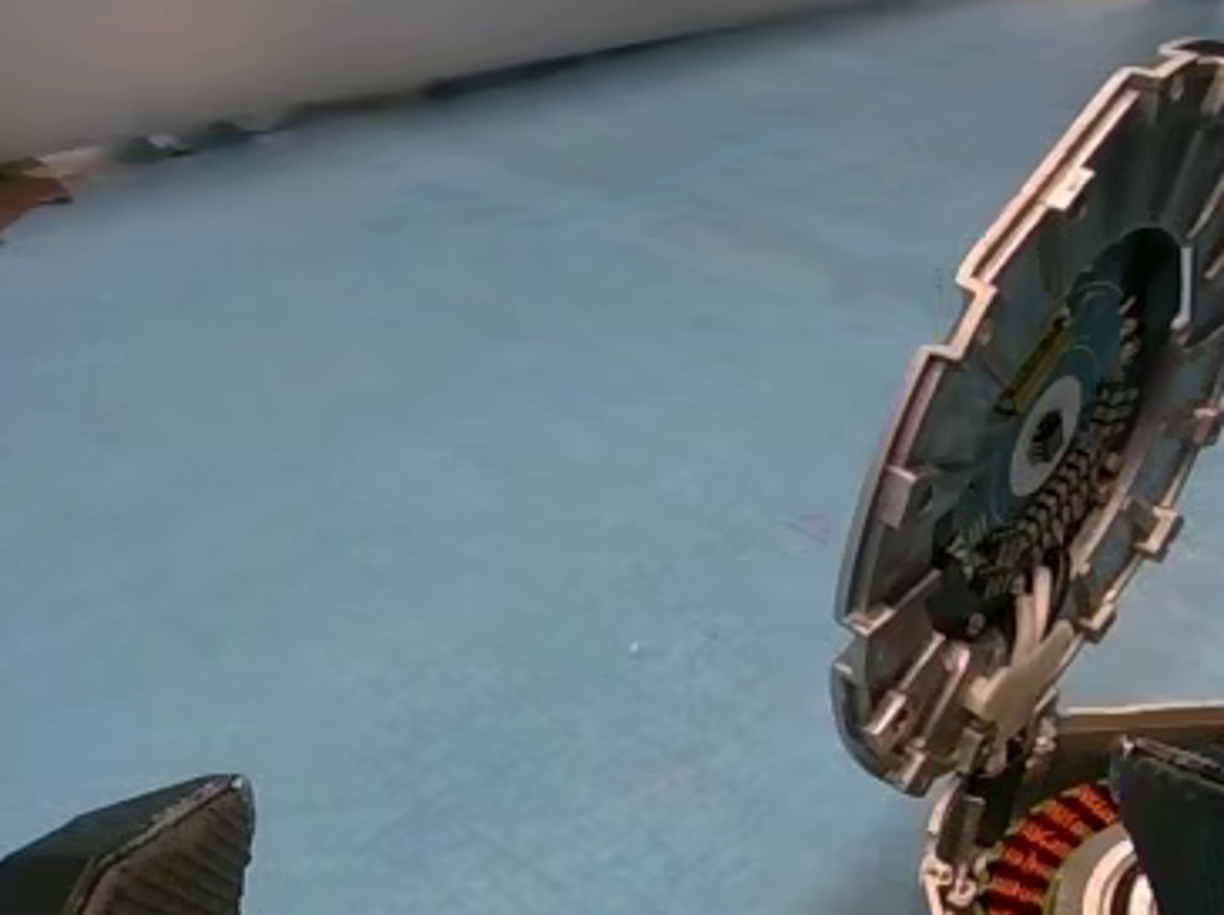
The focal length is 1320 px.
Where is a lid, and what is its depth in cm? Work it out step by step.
Position in the image: (1044, 437)
Opposite edges: (899, 786), (1217, 44)
Size in pixels = √((1217 - 899)² + (786 - 44)²) = 807 px
True size ≈ 9.0 cm
Distance = focal length · true size / size in pixels = 1320 · 9.0 / 807 = 14.7 cm
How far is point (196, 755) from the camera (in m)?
0.226
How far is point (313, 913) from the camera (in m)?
0.198
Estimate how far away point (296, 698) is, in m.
0.240
